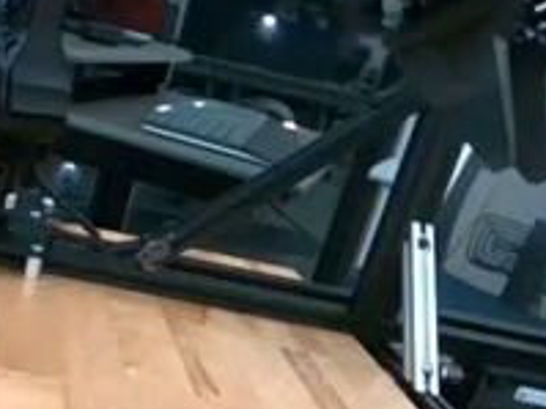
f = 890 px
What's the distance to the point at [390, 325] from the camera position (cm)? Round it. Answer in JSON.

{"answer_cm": 84}

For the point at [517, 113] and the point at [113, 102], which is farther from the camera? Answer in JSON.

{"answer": "point at [113, 102]"}

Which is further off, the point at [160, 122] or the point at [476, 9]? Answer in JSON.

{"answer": "point at [160, 122]"}

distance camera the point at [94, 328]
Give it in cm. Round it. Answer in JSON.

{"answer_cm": 64}

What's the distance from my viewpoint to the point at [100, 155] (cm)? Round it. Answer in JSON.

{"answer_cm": 109}

